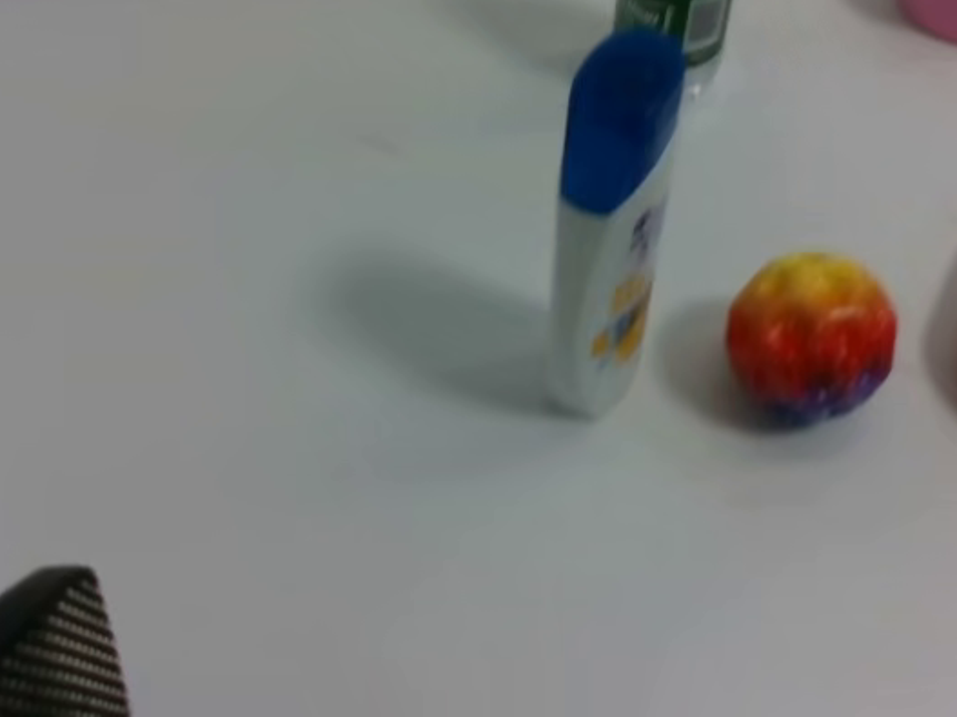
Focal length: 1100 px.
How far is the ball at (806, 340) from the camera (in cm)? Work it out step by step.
Real span ≈ 6.6 cm
Edges: (752, 395), (872, 276)
Apparent span = √((872 − 752)² + (395 − 276)²) = 169 px
Distance = focal length × real span / apparent span = 1100 × 6.6 / 169 = 43.0 cm
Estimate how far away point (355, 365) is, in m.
0.47
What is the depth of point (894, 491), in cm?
44.3
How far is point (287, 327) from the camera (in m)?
0.48
